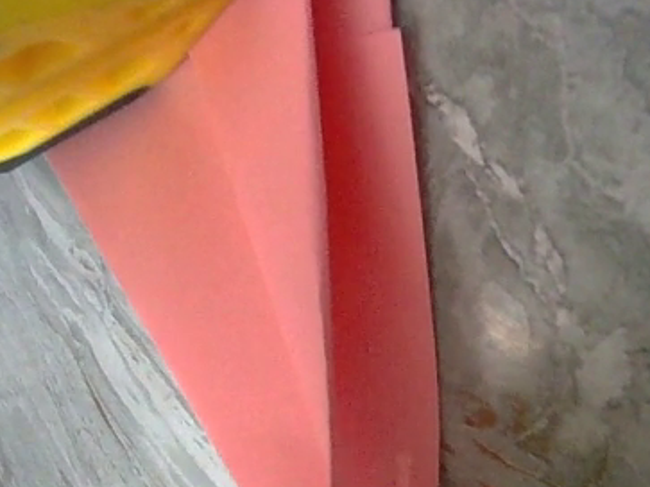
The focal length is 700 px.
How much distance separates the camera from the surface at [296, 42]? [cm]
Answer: 9.4 centimeters
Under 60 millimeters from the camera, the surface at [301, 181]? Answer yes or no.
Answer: No
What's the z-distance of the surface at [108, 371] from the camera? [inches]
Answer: 7.1 inches
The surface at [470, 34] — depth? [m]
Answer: 0.080 meters
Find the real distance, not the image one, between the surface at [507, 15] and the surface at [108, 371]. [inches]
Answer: 5.6 inches
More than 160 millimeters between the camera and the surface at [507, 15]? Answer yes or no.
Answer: No
